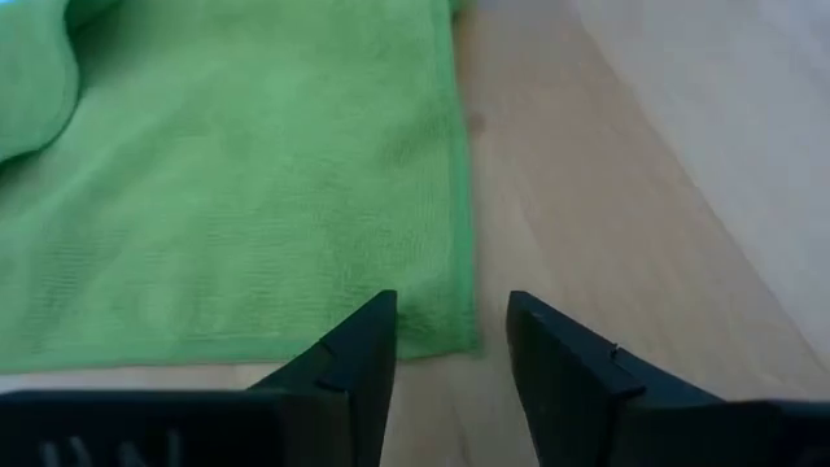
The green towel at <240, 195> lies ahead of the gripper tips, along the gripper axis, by 1.9 in.
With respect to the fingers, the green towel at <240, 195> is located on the left.
